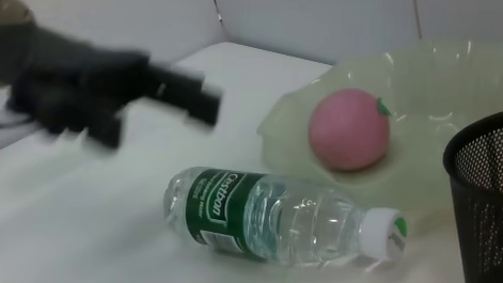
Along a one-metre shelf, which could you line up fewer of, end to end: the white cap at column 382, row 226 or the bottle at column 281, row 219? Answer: the bottle
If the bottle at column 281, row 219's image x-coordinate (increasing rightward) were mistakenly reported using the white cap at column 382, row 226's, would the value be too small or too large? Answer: too large
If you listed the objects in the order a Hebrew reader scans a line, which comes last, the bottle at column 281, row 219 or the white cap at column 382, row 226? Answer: the bottle
